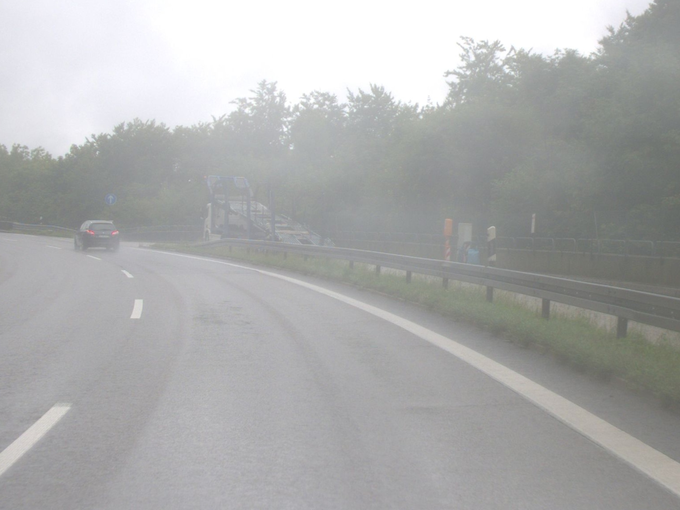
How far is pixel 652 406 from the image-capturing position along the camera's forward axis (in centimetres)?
1278

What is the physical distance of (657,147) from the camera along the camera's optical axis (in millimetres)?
50493

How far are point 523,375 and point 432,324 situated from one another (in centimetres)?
706

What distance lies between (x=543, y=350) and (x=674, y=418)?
20.8 feet

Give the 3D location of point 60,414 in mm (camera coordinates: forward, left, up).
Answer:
(12242, 2236, -1262)

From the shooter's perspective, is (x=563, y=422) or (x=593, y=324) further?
(x=593, y=324)

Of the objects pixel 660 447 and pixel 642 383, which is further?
pixel 642 383

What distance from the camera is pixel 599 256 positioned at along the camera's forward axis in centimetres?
4491

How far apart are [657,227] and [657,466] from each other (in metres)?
41.9

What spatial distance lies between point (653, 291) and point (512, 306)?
15400mm

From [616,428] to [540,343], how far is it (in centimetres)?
676

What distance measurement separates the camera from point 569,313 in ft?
68.4

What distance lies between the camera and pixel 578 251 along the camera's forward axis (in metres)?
46.9

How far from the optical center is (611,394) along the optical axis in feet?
44.3

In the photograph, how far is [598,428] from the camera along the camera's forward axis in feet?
37.6

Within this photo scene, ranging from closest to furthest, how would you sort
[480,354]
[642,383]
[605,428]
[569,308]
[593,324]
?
1. [605,428]
2. [642,383]
3. [480,354]
4. [593,324]
5. [569,308]

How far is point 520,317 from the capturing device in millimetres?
20476

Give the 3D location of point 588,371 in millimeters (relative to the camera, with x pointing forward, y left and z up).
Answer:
(15685, -2554, -1182)

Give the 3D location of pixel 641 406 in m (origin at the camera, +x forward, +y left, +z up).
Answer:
(12.87, -2.54, -1.26)

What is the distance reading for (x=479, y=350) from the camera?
1851 cm

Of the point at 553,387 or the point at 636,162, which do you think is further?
the point at 636,162

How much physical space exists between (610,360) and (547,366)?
141 centimetres

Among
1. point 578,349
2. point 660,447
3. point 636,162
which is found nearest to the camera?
point 660,447
